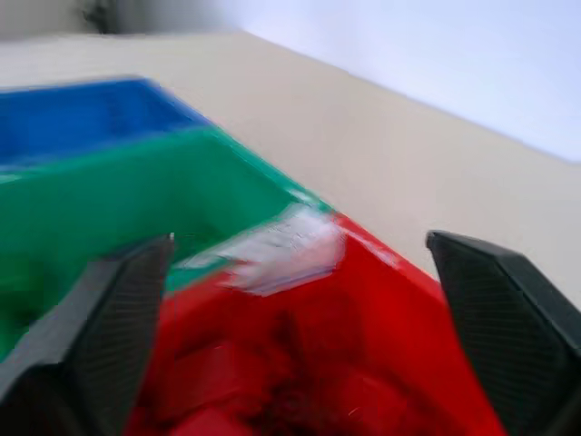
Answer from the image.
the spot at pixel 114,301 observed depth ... 6.5 cm
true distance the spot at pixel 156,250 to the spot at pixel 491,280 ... 7.6 cm
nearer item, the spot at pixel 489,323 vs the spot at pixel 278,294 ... The spot at pixel 489,323
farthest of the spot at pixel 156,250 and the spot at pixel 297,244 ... The spot at pixel 297,244
